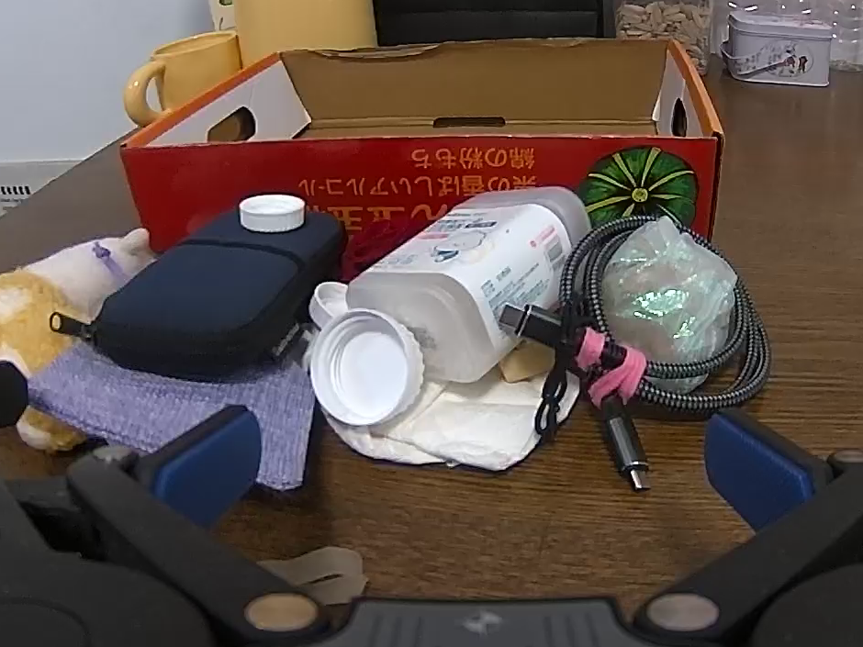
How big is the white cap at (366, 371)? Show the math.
Physical size ≈ 4.1 cm
Edge pixels: (366, 310), (366, 425)
Size in pixels = 425 - 310 = 115 px
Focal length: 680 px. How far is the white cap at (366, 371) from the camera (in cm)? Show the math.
Distance = focal length · physical size / size in pixels = 680 · 4.1 / 115 = 24.2 cm
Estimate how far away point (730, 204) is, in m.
0.40
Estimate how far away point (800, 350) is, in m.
0.27
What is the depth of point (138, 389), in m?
0.21
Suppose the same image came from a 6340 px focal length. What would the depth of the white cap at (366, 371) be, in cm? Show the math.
Distance = focal length · physical size / size in pixels = 6340 · 4.1 / 115 = 226.0 cm
